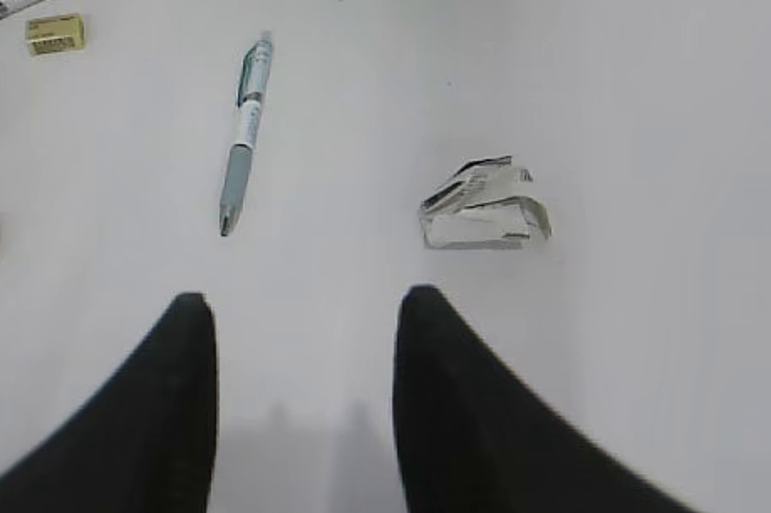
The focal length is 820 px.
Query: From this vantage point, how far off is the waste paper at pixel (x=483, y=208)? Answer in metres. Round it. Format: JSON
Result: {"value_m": 0.40}
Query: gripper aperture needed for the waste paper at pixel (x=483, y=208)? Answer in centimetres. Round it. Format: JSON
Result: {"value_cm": 6}
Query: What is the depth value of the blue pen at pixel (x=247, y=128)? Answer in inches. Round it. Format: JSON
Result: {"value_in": 17}
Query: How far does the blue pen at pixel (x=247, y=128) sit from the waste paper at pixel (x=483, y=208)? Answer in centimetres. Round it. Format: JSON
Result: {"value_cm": 13}
